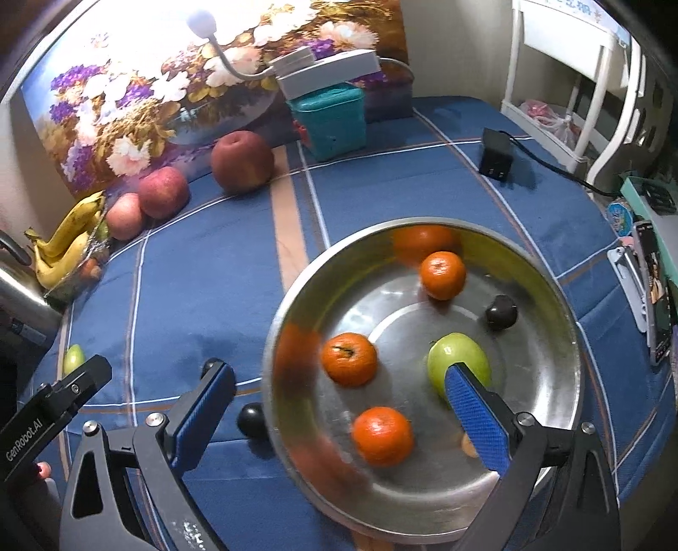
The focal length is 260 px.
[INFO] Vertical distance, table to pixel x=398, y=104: 2.3 centimetres
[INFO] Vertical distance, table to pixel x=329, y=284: 1.8 centimetres
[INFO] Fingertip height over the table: 5.8 centimetres
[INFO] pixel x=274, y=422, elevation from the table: 3.1 centimetres
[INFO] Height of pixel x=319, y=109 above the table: 7.3 centimetres
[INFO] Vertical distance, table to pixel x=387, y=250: 1.6 centimetres
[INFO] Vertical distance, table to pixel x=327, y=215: 0.0 centimetres
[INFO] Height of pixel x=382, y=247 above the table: 1.9 centimetres
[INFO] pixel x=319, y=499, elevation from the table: 3.2 centimetres
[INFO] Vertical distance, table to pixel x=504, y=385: 0.0 centimetres
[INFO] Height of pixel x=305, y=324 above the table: 1.6 centimetres
